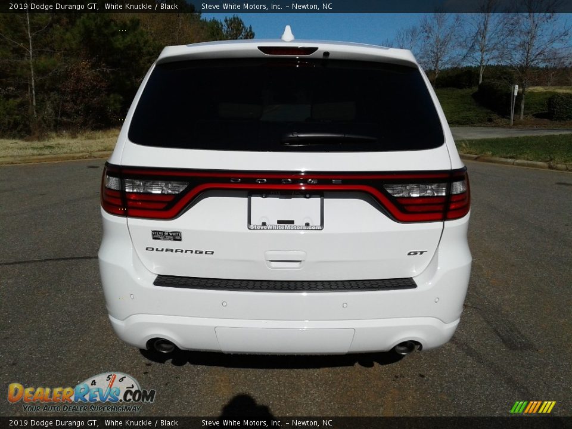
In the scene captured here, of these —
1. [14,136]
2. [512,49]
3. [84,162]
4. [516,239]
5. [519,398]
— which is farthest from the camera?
[512,49]

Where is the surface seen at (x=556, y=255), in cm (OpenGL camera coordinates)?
(295, -44, -481)

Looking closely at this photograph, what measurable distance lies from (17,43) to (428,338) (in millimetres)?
21571

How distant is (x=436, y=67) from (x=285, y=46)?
129 ft

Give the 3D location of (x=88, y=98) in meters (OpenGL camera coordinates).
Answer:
(-9.06, 5.32, -20.27)

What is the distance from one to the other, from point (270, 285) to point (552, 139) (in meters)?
18.3

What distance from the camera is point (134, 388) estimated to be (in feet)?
8.45

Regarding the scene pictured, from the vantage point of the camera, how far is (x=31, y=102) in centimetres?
1936

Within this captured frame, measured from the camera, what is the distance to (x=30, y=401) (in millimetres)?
2482

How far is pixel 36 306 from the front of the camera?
351 cm

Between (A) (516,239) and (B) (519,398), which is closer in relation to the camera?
(B) (519,398)

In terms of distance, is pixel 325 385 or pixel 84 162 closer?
pixel 325 385

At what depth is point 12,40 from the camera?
18.6m

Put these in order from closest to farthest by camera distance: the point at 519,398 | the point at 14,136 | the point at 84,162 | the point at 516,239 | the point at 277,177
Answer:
the point at 277,177 < the point at 519,398 < the point at 516,239 < the point at 84,162 < the point at 14,136

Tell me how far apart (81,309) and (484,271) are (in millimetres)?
3668

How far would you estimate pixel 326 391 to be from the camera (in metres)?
2.56

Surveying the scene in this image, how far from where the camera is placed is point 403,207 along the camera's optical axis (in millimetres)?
2057

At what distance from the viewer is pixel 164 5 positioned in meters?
29.5

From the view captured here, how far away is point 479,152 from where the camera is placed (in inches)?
516

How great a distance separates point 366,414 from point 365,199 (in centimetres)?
121

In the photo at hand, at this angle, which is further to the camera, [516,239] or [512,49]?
[512,49]

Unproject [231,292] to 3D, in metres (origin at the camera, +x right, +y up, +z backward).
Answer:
(-0.25, -0.36, -2.06)

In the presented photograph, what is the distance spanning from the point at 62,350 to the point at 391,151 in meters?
2.46
